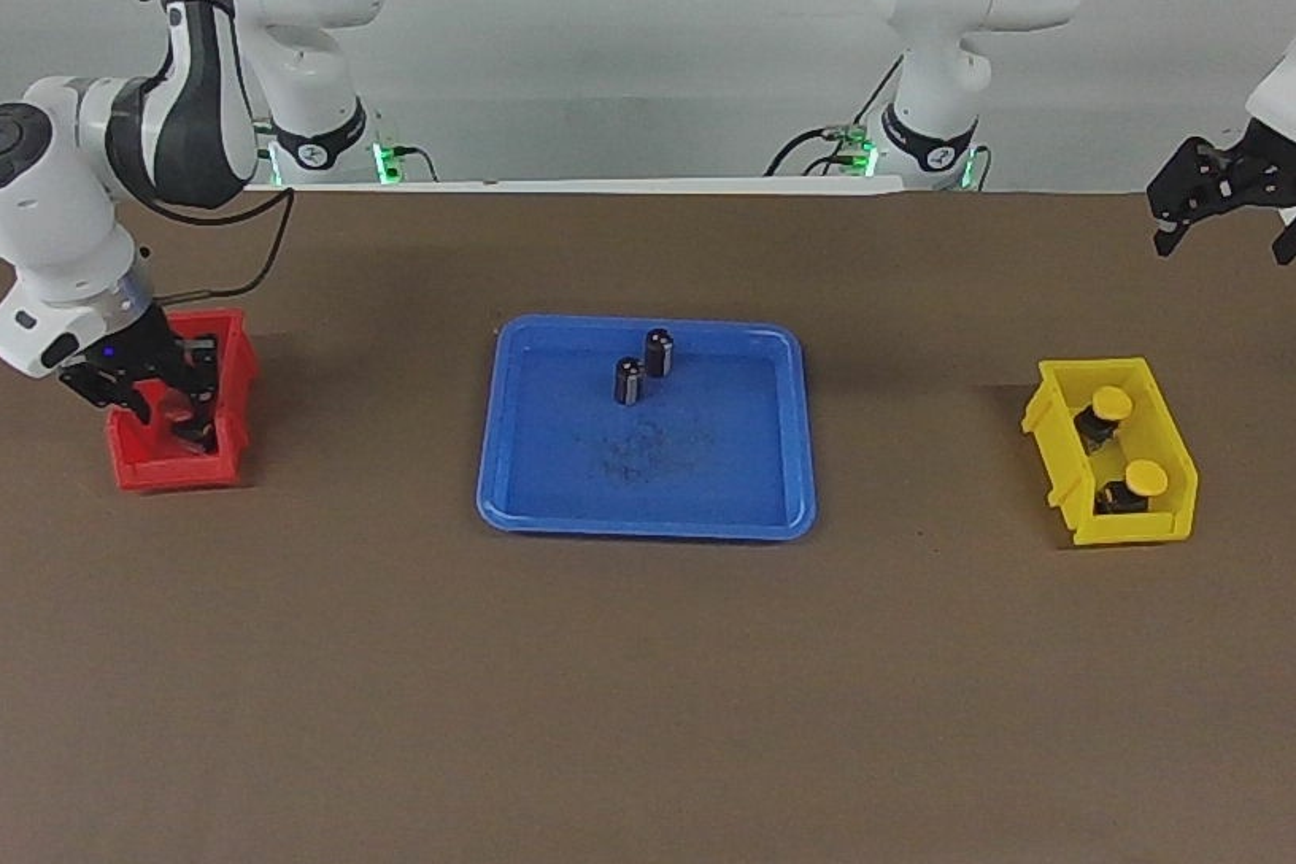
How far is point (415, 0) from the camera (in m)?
1.70
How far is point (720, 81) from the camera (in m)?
1.86
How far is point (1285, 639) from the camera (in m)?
0.92
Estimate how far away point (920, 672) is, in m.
0.89
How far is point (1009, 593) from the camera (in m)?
0.94
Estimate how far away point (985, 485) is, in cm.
100.4
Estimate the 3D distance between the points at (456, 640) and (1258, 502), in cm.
82.1
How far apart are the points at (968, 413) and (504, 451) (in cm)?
49.8
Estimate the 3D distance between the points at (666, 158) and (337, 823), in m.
1.51
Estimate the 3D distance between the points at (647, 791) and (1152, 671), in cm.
47.7
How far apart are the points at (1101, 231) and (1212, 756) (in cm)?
63.7
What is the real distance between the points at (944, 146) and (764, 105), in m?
0.69
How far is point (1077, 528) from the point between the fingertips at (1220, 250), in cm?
31.0
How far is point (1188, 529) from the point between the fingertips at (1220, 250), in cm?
31.9
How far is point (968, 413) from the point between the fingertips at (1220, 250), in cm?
33.3
